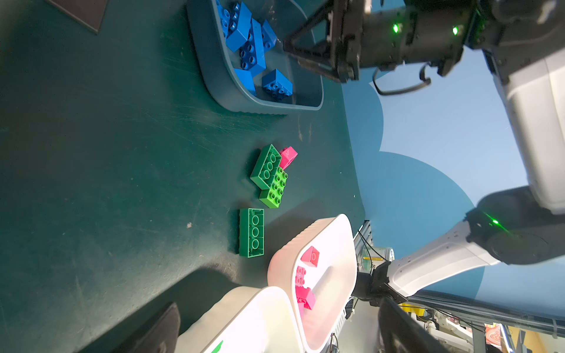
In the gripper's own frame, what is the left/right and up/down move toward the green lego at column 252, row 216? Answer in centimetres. 3.7 cm to the left, 7.2 cm down.
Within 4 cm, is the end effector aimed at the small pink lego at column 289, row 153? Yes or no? Yes.
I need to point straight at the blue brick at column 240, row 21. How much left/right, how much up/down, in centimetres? 5.0 cm to the left, 15.7 cm up.
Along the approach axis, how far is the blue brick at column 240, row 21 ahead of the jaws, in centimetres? 27.5 cm.
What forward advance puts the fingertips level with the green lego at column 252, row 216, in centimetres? 17.4 cm.
